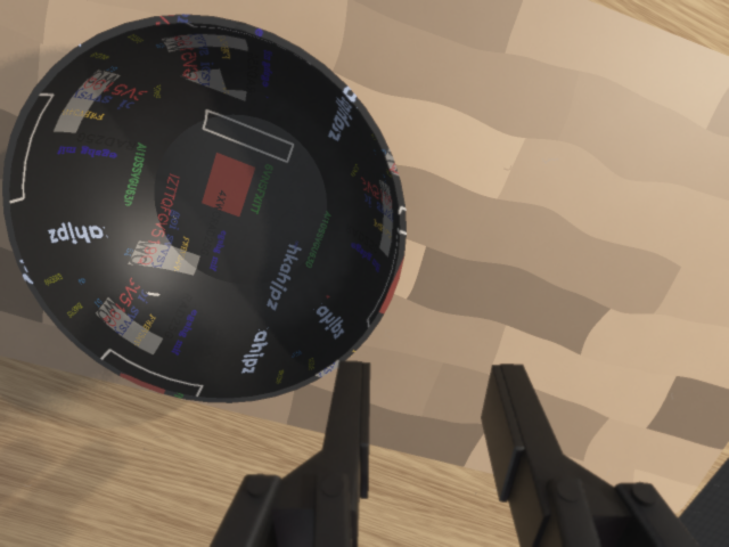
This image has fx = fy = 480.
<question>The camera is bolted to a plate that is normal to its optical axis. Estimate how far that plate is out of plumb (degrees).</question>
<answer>Roughly 70°.</answer>
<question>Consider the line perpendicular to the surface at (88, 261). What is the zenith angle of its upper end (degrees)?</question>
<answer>Roughly 67°.</answer>
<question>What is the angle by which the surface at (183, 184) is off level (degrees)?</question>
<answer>Roughly 0°.</answer>
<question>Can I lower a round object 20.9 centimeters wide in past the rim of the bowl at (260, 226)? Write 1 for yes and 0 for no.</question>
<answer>0</answer>
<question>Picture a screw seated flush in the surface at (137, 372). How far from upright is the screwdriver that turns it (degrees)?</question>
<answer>Roughly 88°.</answer>
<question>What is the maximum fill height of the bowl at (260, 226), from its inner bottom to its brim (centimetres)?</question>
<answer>Roughly 5.9 centimeters.</answer>
